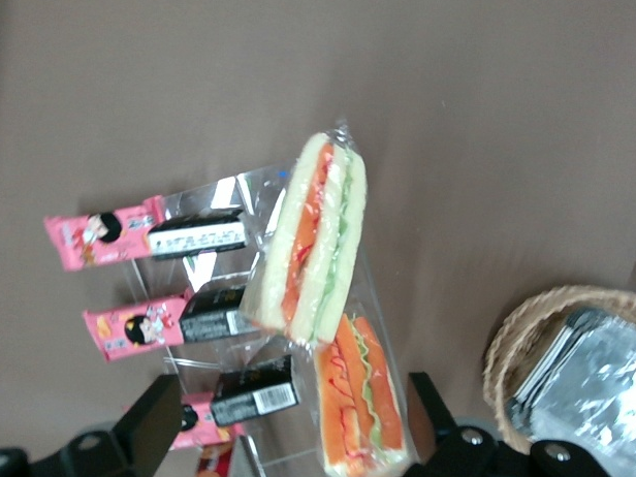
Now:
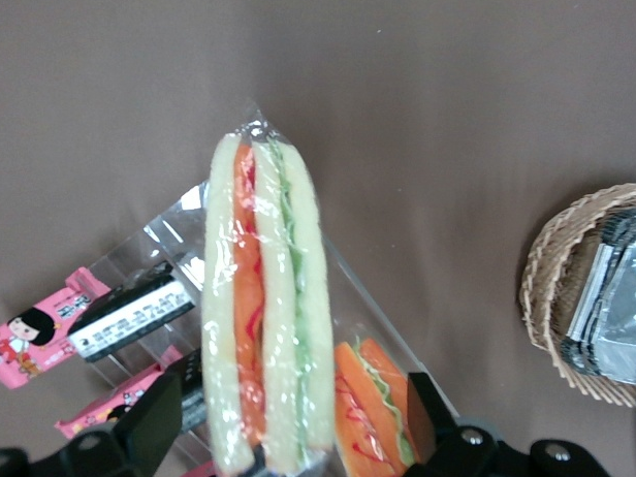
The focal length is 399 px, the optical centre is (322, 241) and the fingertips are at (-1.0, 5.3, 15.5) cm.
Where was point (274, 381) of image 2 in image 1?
[309, 284]
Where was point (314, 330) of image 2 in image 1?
[341, 272]
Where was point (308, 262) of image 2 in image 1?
[349, 230]
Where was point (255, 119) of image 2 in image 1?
[340, 129]
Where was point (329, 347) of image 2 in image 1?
[348, 286]
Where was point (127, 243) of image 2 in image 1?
[193, 192]
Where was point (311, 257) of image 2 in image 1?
[352, 228]
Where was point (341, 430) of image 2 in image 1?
[323, 367]
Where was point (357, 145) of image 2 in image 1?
[397, 181]
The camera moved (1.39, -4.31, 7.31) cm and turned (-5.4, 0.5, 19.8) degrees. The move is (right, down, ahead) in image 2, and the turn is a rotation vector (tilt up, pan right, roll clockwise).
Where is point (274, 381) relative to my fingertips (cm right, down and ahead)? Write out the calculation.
Same point in image 1: (309, 284)
Lens distortion: small
With the camera's turn undone = (309, 284) rotated by (5.4, -0.5, -19.8) degrees = (315, 249)
Disparity in y = 249 - 381 = -132 px
Pixels from centre = 249 - 241 = 8 px
Depth = (focal length × move down - pixels from centre × move ahead) / disparity = (399 × (-4.31) - 8 × 7.31) / (-132) = (-1719.69 - 58.48) / (-132) = -1778.17 / (-132) = 13.5 cm
Right of the camera = (x - centre x) × depth / focal length = (274 - 322) × 13.5 / 399 = -1.6 cm
Down from the camera = (y - centre y) × depth / focal length = (381 - 241) × 13.5 / 399 = 4.7 cm
Offset = (right, down, depth) - fingertips = (-1.6, 4.7, 13.5) - (-1.0, 5.3, 15.5) = (-0.6, -0.6, -2.0) cm
Between the fingers? yes
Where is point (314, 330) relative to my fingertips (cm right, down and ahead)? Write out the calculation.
Same point in image 1: (341, 272)
Lens distortion: small
With the camera's turn undone = (341, 272) rotated by (5.4, -0.5, -19.8) degrees = (340, 227)
Disparity in y = 227 - 330 = -103 px
Pixels from centre = 227 - 241 = -14 px
Depth = (focal length × move down - pixels from centre × move ahead) / disparity = (399 × (-4.31) - (-14) × 7.31) / (-103) = (-1719.69 - (-102.34)) / (-103) = -1617.35 / (-103) = 15.7 cm
Right of the camera = (x - centre x) × depth / focal length = (314 - 322) × 15.7 / 399 = -0.3 cm
Down from the camera = (y - centre y) × depth / focal length = (330 - 241) × 15.7 / 399 = 3.5 cm
Offset = (right, down, depth) - fingertips = (-0.3, 3.5, 15.7) - (-1.0, 5.3, 15.5) = (0.7, -1.8, 0.2) cm
Between the fingers? maybe
